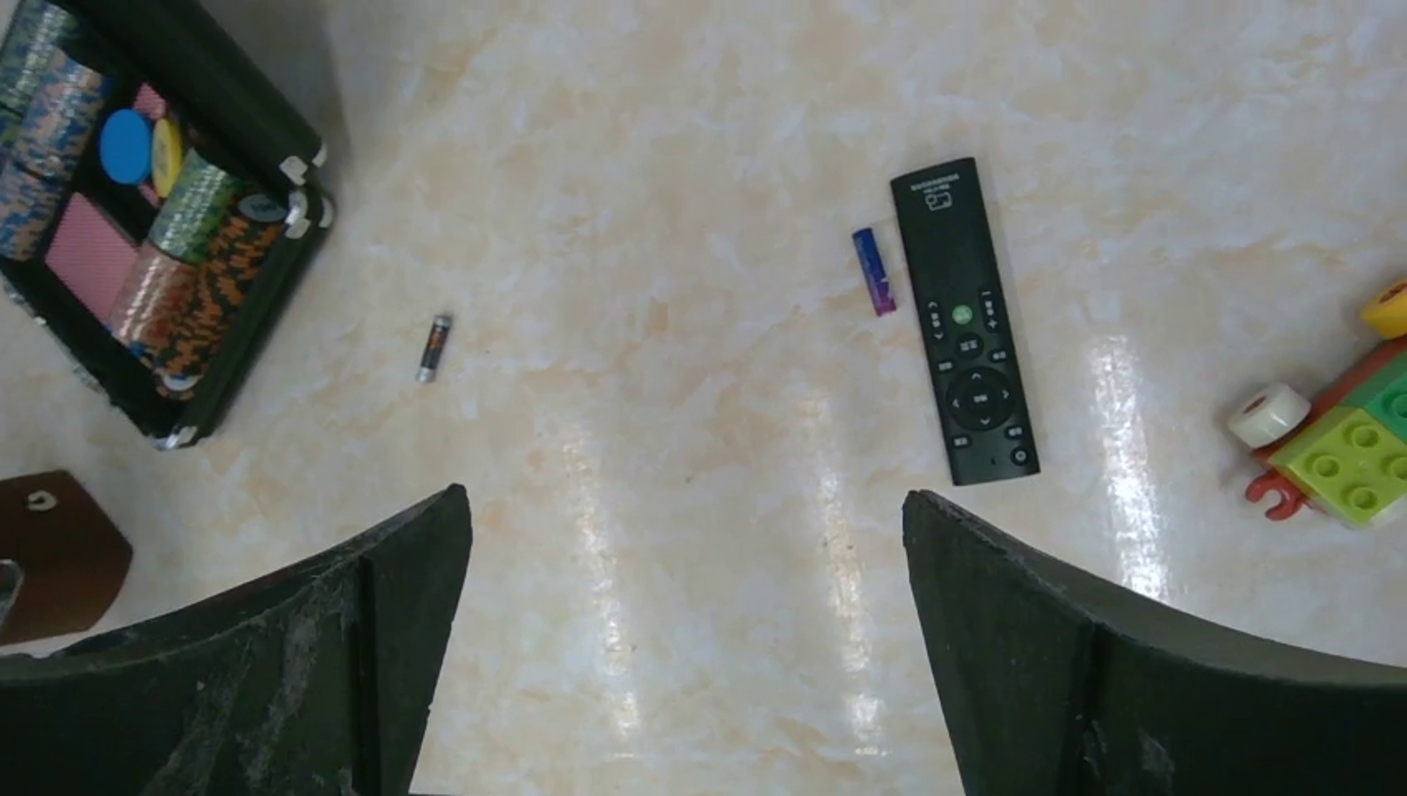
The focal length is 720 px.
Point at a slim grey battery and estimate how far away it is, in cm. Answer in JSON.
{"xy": [442, 324], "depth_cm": 43.9}
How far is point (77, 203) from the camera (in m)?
0.513
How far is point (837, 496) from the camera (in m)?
0.372
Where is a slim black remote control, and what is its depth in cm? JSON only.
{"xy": [944, 231], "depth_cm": 33.7}
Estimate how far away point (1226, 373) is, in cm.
31.4
